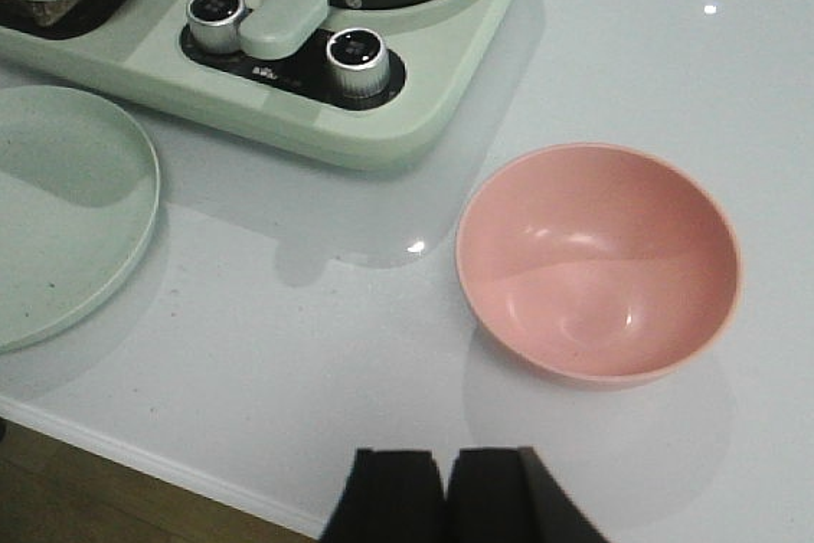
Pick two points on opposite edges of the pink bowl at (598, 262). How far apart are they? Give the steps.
Physical size ~ 13.1 cm
Edge pixels: (460, 223), (736, 302)
Size in pixels = sqrt((736 - 460)**2 + (302 - 223)**2) = 287 px
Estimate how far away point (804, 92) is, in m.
0.47
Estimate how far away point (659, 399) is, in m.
0.37
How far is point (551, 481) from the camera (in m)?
0.10
